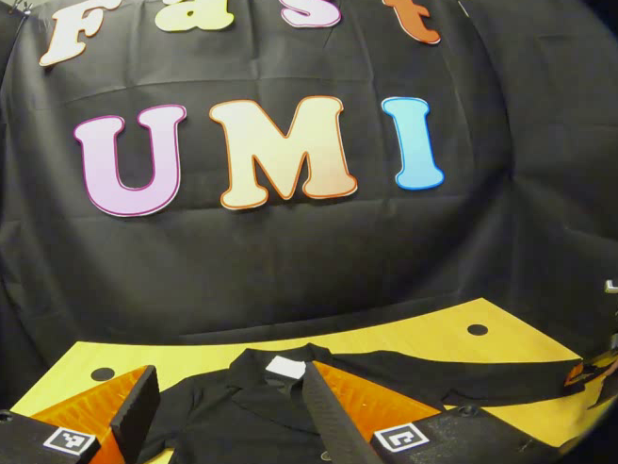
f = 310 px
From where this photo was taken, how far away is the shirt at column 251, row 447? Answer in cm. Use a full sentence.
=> Along the camera's viewing axis, the shirt at column 251, row 447 is 29 centimeters out.
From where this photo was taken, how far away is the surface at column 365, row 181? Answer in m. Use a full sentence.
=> The range from the camera to the surface at column 365, row 181 is 0.75 meters.
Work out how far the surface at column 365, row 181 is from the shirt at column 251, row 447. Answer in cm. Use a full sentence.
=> From the surface at column 365, row 181 to the shirt at column 251, row 447 it is 68 centimeters.
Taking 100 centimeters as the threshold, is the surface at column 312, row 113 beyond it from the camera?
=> No
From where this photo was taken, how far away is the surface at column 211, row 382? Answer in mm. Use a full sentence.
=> In this image, the depth of the surface at column 211, row 382 is roughly 436 millimeters.
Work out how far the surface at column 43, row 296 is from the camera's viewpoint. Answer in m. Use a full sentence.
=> The distance from the camera to the surface at column 43, row 296 is 0.58 meters.
